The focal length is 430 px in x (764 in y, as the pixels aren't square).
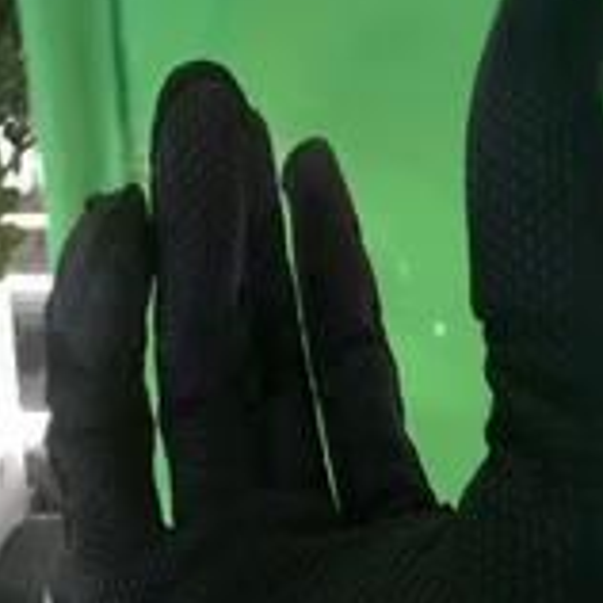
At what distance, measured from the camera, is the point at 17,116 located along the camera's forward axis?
2526 millimetres

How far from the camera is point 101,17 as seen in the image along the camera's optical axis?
1086mm

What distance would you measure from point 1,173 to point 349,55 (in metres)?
2.559

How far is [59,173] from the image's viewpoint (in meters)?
1.117

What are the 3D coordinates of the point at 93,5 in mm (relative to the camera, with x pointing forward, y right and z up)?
(1077, -548, 438)

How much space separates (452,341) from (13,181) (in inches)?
109.20

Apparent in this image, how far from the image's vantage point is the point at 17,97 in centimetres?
247.1

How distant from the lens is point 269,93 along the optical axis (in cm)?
111.4

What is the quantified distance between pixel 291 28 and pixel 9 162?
2.434m

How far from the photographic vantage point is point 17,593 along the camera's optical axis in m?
2.831

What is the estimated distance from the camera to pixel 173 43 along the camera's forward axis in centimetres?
108.8

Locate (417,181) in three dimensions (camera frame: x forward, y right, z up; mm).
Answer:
(1133, 298, 176)

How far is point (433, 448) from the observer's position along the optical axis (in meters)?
1.270

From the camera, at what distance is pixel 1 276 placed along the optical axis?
2.693m

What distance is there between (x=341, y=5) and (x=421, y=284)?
18.17 inches

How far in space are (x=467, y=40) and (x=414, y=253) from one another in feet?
1.062

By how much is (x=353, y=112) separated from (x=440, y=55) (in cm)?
22.5

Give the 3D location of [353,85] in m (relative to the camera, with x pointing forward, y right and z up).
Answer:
(1.097, 0.128, 0.309)
